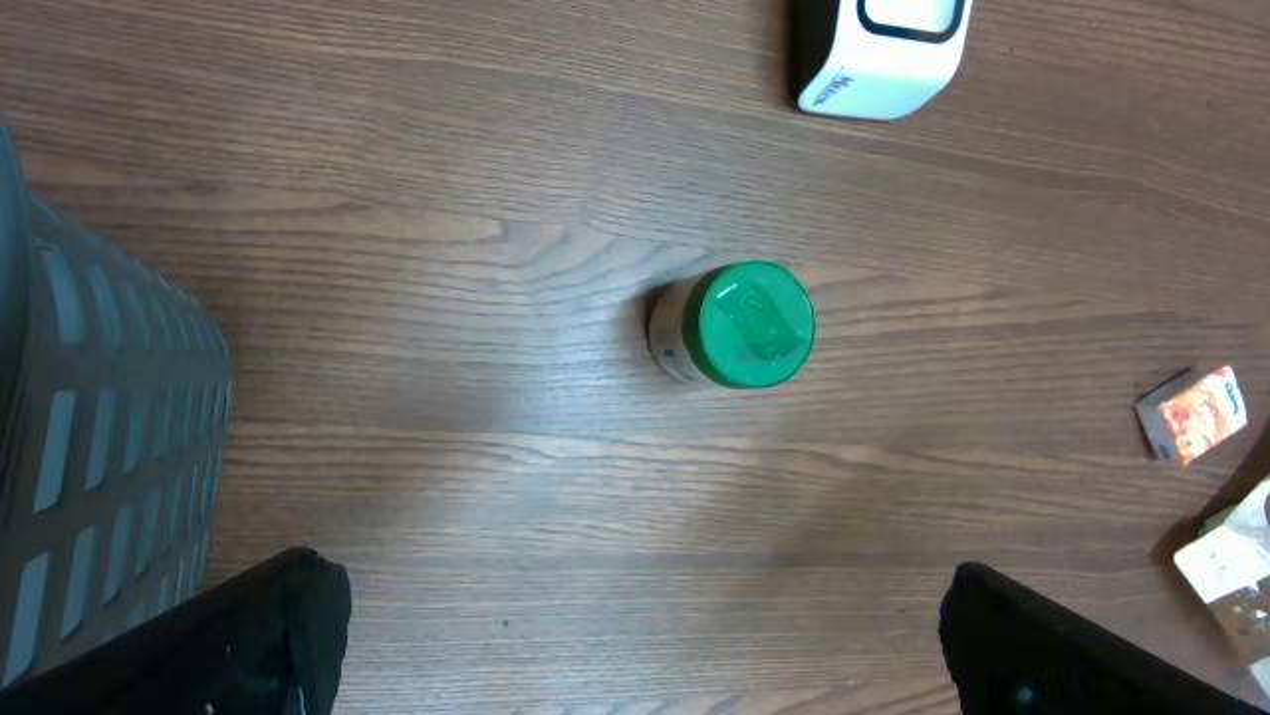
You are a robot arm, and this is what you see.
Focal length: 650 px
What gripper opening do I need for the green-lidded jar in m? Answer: Approximately 0.061m
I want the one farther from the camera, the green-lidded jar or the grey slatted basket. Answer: The green-lidded jar
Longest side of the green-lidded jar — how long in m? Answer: Approximately 0.093m
